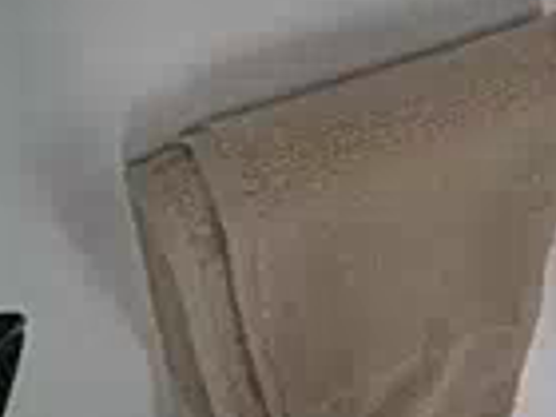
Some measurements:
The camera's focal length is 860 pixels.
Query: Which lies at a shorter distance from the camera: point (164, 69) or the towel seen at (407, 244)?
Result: point (164, 69)
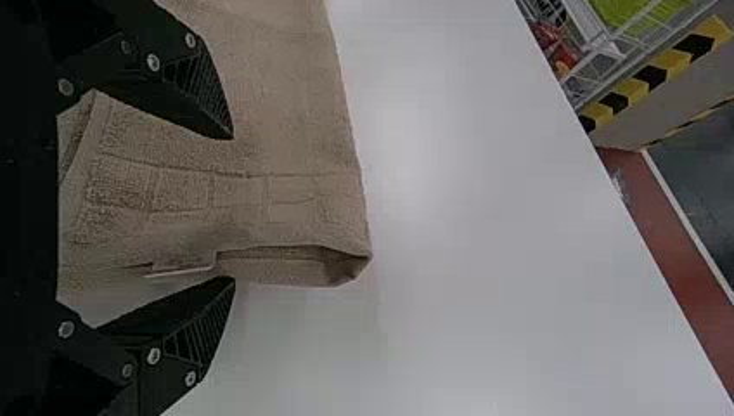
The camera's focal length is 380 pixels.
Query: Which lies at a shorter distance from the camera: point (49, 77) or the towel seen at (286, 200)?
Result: point (49, 77)
